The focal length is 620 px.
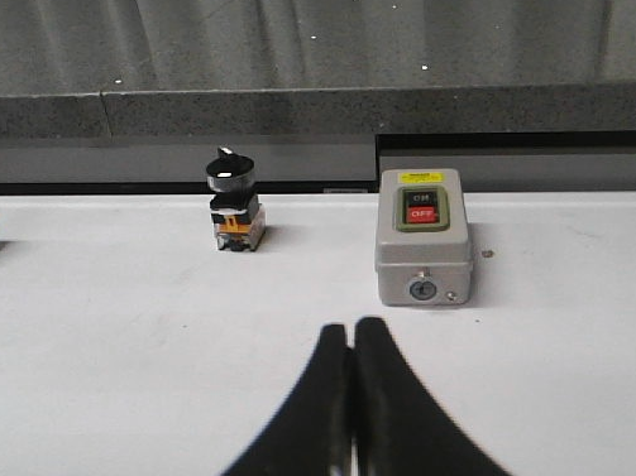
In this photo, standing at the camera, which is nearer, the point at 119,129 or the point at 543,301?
the point at 543,301

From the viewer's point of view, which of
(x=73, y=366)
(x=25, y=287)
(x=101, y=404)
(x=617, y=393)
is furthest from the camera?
(x=25, y=287)

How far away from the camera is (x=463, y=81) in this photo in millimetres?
472

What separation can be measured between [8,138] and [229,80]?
19.8 centimetres

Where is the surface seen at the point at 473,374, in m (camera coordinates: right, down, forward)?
(0.086, 0.075, 0.345)

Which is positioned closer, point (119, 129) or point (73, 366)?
point (73, 366)

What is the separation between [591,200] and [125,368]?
36.7 cm

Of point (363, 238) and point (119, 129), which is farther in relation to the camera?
point (119, 129)

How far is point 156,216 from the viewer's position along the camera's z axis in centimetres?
52.8

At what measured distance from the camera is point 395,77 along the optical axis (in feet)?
1.621

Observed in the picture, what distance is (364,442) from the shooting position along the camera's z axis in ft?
0.295

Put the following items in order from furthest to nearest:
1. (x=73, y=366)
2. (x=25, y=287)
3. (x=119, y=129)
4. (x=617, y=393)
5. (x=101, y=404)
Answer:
1. (x=119, y=129)
2. (x=25, y=287)
3. (x=73, y=366)
4. (x=101, y=404)
5. (x=617, y=393)

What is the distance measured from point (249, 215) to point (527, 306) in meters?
0.202

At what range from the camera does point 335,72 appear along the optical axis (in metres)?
0.515

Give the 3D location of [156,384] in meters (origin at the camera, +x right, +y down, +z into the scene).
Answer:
(-0.091, 0.082, 0.364)

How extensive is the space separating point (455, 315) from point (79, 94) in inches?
13.74

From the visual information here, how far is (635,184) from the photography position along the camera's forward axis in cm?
50.0

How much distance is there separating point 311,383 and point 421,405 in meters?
0.016

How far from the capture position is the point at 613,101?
17.63 inches

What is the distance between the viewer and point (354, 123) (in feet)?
1.606

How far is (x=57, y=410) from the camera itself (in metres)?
0.352

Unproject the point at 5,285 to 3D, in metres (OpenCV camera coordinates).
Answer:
(-0.221, 0.033, 0.459)

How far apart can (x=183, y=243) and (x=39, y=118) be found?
168 millimetres
